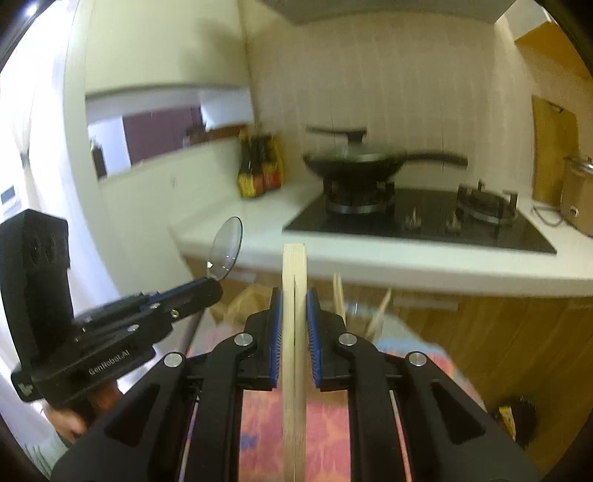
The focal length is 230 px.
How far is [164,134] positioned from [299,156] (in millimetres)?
1015

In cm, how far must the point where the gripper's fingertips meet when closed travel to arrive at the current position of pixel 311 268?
34.2

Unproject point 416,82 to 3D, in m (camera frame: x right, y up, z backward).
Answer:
(0.462, 0.607, -0.622)

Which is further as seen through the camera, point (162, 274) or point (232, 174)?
point (232, 174)

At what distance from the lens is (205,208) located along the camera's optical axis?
76.7 cm

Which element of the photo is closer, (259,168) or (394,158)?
(394,158)

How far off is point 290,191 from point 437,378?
2.954ft

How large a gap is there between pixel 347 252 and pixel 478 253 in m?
0.286

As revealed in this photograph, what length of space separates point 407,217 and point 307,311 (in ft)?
1.524

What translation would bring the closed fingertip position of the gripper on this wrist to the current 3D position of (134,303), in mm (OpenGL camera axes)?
(-129, -13, -15)

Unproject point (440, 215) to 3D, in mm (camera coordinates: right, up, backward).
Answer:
(385, 68, -514)

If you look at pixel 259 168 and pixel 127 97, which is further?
pixel 259 168

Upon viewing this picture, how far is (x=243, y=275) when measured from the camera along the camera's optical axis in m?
0.589

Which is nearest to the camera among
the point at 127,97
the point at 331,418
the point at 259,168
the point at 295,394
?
the point at 295,394

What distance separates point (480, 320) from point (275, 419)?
0.465 meters

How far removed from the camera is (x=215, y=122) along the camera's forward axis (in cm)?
104.1

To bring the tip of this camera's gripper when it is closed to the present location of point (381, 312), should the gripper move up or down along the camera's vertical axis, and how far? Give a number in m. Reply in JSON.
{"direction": "down", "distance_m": 0.039}

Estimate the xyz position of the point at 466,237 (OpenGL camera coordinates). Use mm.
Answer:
(385, 8, -405)

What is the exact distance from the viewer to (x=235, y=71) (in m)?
0.781

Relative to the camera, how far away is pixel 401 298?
1.382 ft

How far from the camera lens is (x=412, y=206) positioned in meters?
0.598

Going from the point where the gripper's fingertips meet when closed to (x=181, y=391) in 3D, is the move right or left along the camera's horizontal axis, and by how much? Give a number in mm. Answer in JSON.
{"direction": "left", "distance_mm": 38}

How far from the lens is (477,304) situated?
0.348 m

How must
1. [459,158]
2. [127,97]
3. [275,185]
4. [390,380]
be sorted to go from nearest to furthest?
1. [390,380]
2. [459,158]
3. [127,97]
4. [275,185]

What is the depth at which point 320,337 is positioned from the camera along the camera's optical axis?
0.280 feet

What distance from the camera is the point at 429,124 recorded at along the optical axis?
2.240 ft
